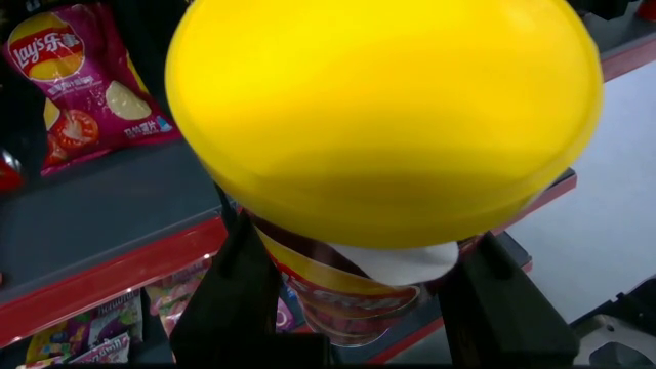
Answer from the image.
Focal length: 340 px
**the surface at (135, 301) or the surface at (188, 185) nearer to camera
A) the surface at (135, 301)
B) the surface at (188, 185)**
B

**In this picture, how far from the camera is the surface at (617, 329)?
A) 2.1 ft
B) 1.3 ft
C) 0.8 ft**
B

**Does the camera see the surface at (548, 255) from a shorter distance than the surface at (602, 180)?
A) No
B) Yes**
B

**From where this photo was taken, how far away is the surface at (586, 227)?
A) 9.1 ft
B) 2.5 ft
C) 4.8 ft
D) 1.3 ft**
C

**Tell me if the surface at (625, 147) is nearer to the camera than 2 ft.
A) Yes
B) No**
B

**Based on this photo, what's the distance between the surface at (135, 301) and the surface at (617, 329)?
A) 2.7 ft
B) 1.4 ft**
A

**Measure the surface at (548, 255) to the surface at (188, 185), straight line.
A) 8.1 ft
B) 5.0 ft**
B

